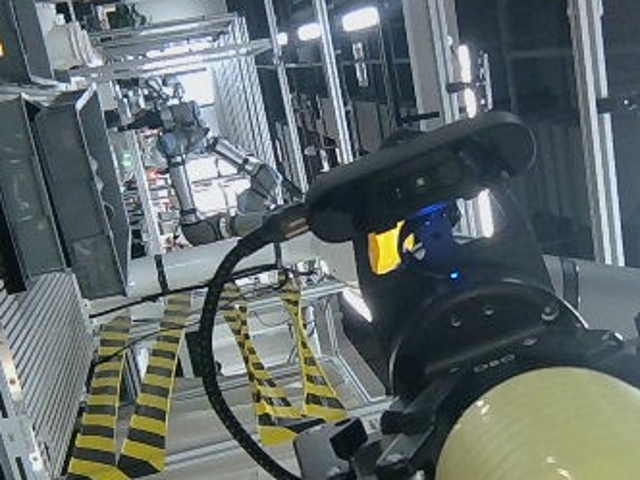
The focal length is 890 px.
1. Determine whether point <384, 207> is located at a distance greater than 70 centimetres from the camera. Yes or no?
No
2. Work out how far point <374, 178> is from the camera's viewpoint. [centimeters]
30.6 centimetres
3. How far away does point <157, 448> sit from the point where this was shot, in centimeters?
189.1 centimetres
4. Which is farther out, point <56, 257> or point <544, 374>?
Point <56, 257>
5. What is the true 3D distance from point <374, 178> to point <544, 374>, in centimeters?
13.1 centimetres
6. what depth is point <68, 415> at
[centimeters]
211.8 centimetres
